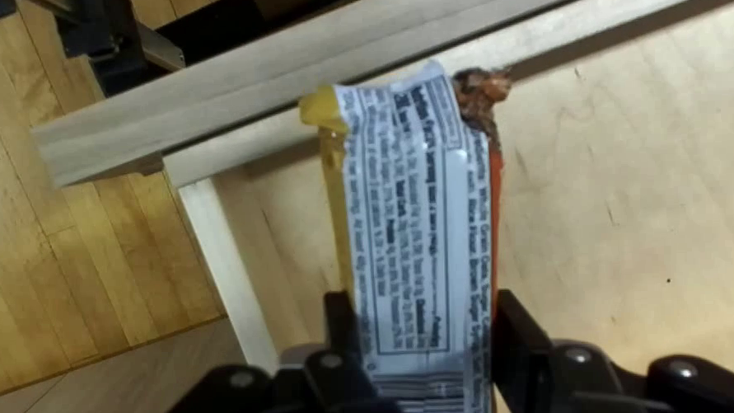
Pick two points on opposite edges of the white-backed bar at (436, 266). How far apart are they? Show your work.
Real span ≈ 3.6 cm
Endpoints: (346, 289), (494, 252)
Span in the image = sqrt((494 - 346)^2 + (289 - 252)^2) = 153 px
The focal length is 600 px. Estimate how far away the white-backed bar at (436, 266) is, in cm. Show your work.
Distance from the camera = focal length * real span / span in the image = 600 * 3.6 / 153 = 14.1 cm
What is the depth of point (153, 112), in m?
0.186
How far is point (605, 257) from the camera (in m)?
0.299
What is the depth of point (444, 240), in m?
0.142
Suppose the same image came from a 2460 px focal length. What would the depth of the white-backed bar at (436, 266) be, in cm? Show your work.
Distance from the camera = focal length * real span / span in the image = 2460 * 3.6 / 153 = 57.9 cm
